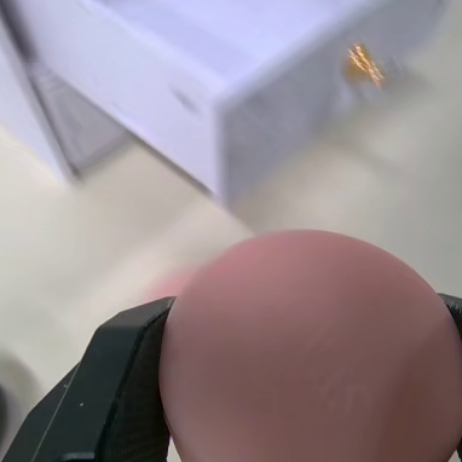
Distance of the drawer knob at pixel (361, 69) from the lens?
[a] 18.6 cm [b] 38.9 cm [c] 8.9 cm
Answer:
[a]
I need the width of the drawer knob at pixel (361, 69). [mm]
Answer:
14 mm.
